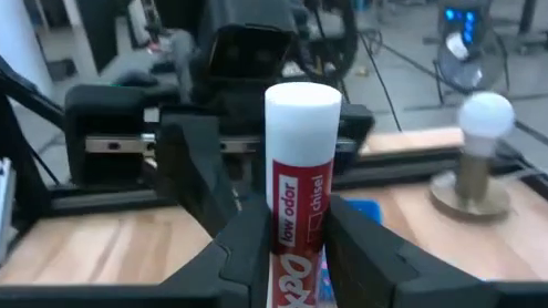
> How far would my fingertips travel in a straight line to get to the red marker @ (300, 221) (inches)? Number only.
0.6
